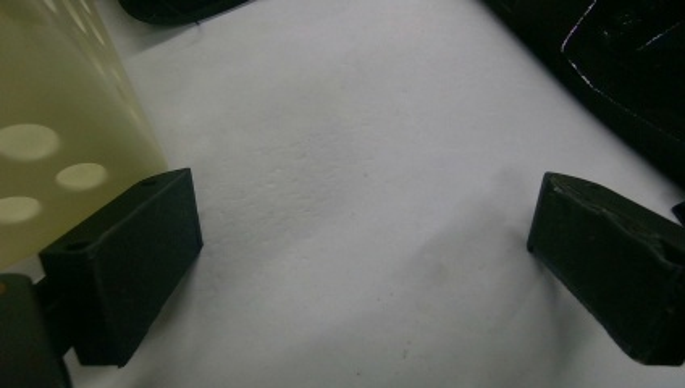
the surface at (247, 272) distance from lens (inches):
4
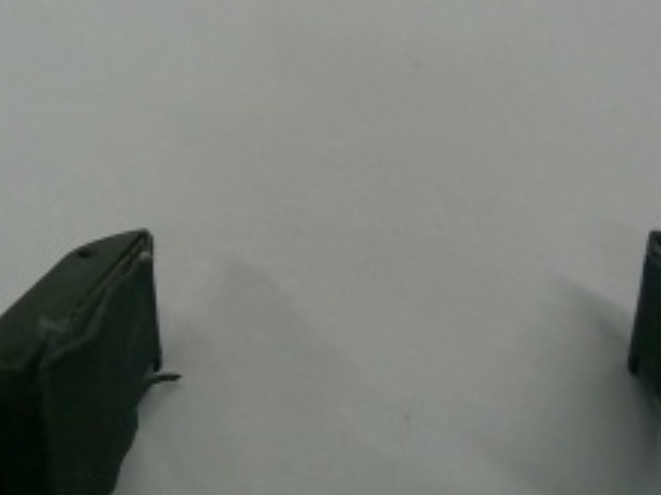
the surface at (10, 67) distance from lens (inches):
5
